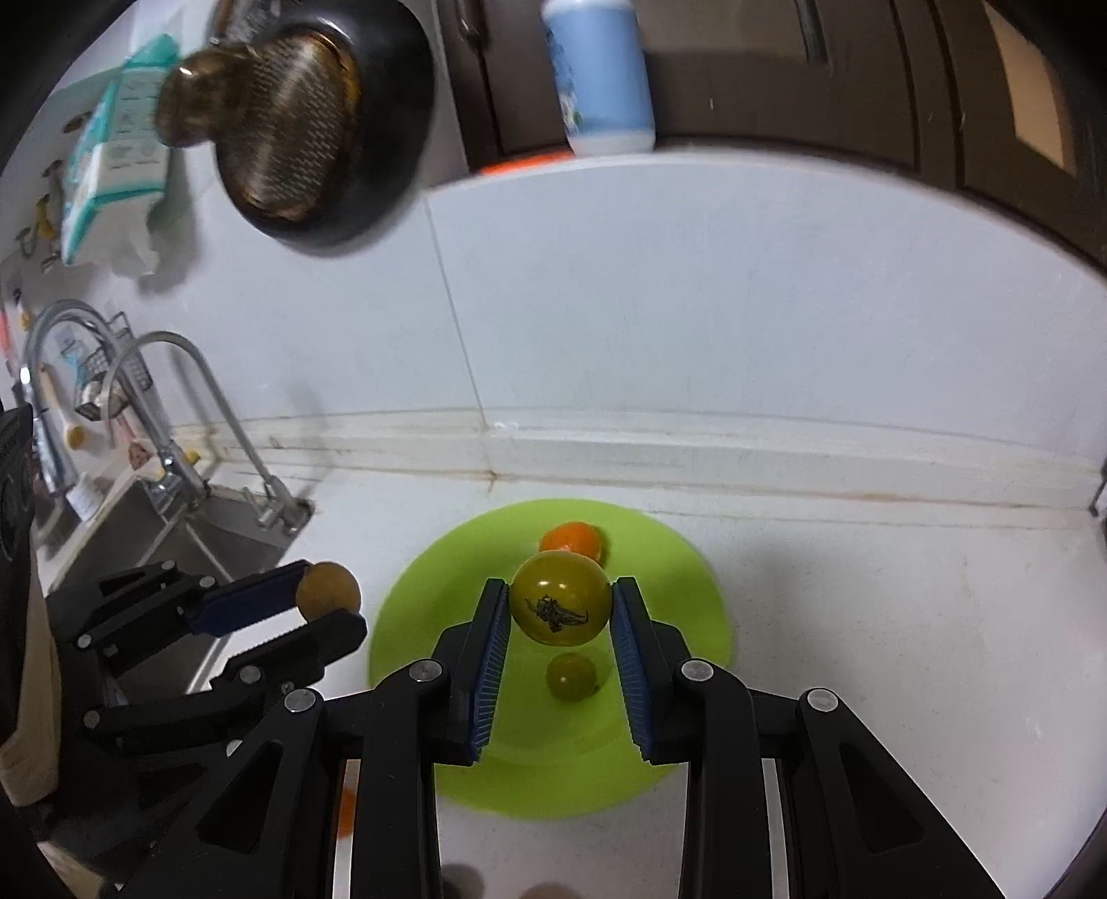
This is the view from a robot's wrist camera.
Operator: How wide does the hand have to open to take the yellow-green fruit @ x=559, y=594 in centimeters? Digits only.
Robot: 2.9
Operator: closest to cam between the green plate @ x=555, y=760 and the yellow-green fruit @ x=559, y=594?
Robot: yellow-green fruit
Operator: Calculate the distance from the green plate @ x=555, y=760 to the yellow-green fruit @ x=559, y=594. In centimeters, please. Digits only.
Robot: 13.6
